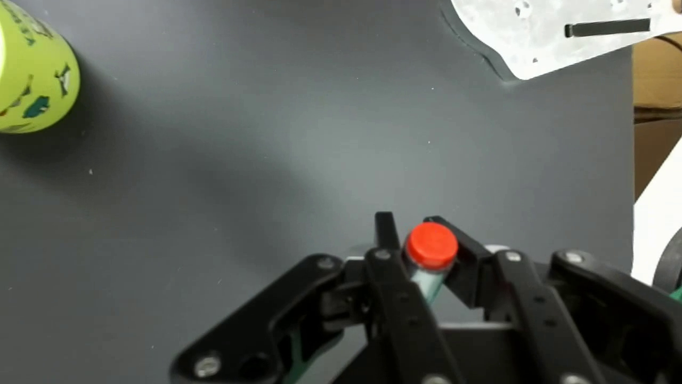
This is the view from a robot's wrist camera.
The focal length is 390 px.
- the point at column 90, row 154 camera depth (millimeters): 290
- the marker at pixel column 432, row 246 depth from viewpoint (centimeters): 13.6
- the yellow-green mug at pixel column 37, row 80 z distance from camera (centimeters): 23.6
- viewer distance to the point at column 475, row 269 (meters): 0.126
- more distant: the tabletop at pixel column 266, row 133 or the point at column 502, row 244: point at column 502, row 244
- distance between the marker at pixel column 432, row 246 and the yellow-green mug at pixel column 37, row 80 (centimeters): 25.3
